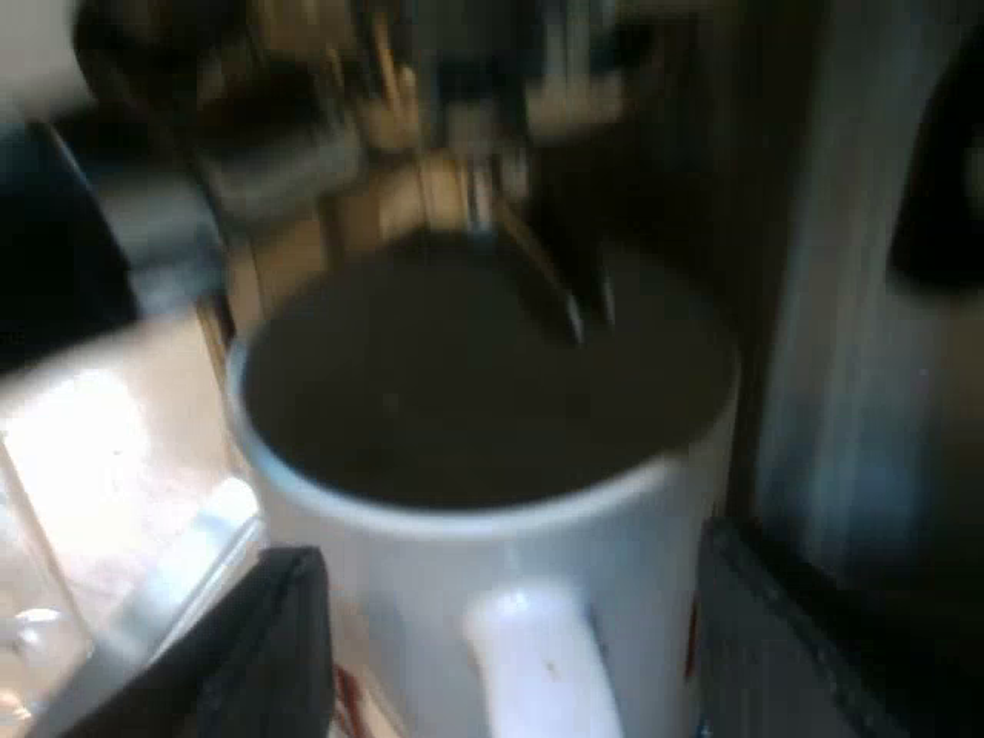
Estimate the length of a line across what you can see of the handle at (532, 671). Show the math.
True span: about 1.5 cm
Opposite edges: (484, 683), (601, 654)
Span in the image = sqrt((601 - 484)^2 + (683 - 654)^2) = 121 px
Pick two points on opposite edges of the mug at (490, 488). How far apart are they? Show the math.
True span: about 6.9 cm
Opposite edges: (255, 488), (723, 488)
Span in the image = 723 - 255 = 468 px
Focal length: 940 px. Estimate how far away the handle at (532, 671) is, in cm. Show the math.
Distance from the camera = focal length * true span / span in the image = 940 * 1.5 / 121 = 11.7 cm
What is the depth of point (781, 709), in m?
0.093
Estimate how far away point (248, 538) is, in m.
0.250
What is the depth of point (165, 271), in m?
0.102
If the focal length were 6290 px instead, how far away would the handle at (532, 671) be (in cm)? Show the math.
Distance from the camera = focal length * true span / span in the image = 6290 * 1.5 / 121 = 78.0 cm
